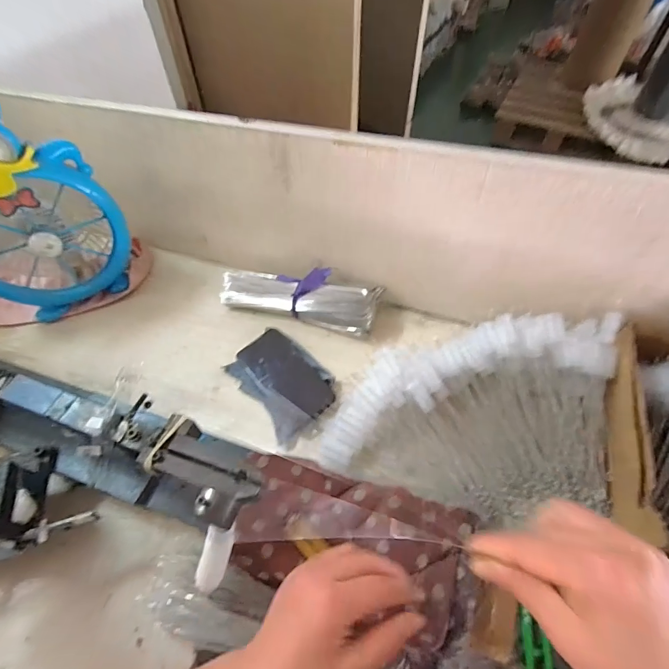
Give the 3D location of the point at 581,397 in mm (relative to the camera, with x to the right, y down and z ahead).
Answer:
(315, 80, 480)

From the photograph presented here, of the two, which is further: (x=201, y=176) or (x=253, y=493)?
(x=201, y=176)

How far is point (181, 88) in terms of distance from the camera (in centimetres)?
142.3

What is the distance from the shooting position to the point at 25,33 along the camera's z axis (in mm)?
732

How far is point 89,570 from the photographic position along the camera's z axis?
0.437m

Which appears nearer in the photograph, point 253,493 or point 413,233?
point 253,493

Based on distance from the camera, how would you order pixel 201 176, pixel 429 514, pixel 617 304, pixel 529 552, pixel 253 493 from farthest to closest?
pixel 201 176
pixel 617 304
pixel 429 514
pixel 253 493
pixel 529 552

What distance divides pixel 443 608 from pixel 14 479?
1.459 feet

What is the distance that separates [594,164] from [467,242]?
154 millimetres

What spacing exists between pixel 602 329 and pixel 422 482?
30.4 cm

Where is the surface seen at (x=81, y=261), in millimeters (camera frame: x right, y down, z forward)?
(-465, -133, 691)

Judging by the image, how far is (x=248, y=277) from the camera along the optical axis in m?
0.633

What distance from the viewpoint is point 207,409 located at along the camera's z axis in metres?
0.547

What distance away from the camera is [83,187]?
22.40 inches

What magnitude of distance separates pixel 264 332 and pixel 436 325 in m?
0.281

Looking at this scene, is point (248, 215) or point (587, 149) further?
point (587, 149)

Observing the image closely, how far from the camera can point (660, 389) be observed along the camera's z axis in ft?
1.603

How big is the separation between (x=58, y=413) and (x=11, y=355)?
33.8 centimetres

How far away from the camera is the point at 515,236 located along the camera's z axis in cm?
48.1

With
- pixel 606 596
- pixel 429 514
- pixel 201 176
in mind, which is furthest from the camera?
pixel 201 176

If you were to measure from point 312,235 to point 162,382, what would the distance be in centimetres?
32.7

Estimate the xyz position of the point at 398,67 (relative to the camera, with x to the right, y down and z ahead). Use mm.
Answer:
(350, -1462, 2060)

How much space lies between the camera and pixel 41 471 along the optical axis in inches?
17.31
